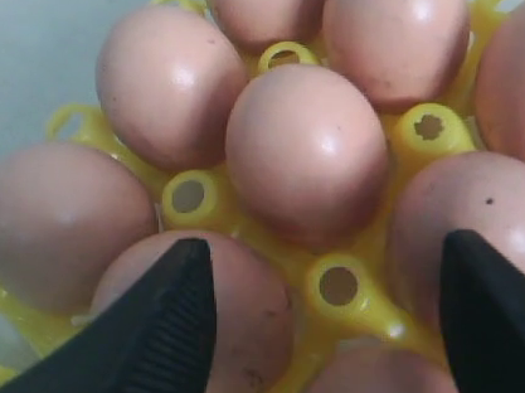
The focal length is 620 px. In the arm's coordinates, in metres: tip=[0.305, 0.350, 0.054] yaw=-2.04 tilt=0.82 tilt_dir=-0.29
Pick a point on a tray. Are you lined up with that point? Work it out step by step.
Tray: pixel (427, 129)
Spot straight below the gripper: (342, 301)
Gap right in the picture ~ 0.022 m
Gap up in the picture ~ 0.045 m
Picture right, in the arm's axes = (cos(yaw), sin(yaw)) = (cos(-2.04), sin(-2.04)) = (-0.452, -0.892)
Picture up, in the arm's axes = (-sin(yaw), cos(yaw)) = (0.892, -0.452)
Move = gap right * picture right + gap up * picture up = 0.022 * (-0.452, -0.892) + 0.045 * (0.892, -0.452) = (0.030, -0.040) m
Goal = tip + move = (0.305, 0.350) + (0.030, -0.040) = (0.335, 0.310) m
Distance to move = sqrt(0.030**2 + (-0.040)**2) = 0.050 m
Lined up (within 0.02 m)? 0.050 >= 0.02, so no
